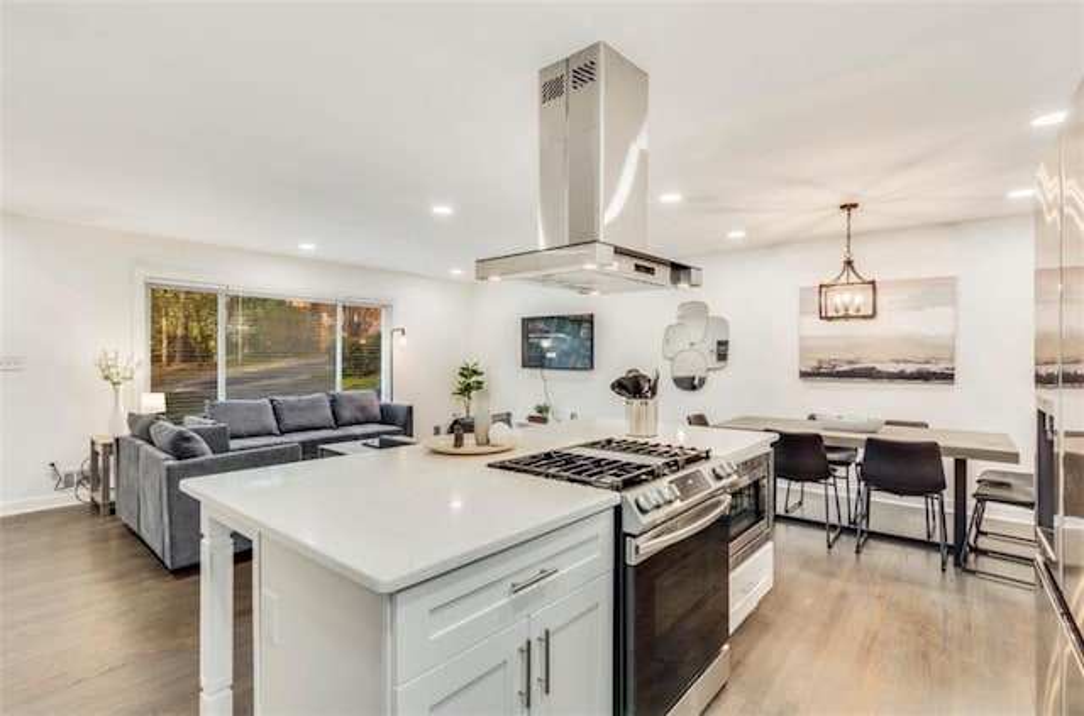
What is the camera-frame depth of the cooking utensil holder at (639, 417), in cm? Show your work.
Edge pixels: (641, 398), (641, 437)
Real span across the view ≈ 21.0 cm
Apparent span = 437 - 398 = 39 px
Focal length ≈ 540 px
Distance from the camera = focal length * real span / apparent span = 540 * 21.0 / 39 = 290.8 cm
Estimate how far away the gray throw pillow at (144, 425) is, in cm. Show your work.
Edge pixels: (127, 418), (163, 418)
Real span across the view ≈ 26.0 cm
Apparent span = 163 - 127 = 36 px
Distance from the camera = focal length * real span / apparent span = 540 * 26.0 / 36 = 390.0 cm
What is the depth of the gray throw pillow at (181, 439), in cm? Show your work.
Edge pixels: (150, 425), (210, 455)
Real span across the view ≈ 42.6 cm
Apparent span = sqrt((210 - 150)^2 + (455 - 425)^2) = 67 px
Distance from the camera = focal length * real span / apparent span = 540 * 42.6 / 67 = 343.3 cm
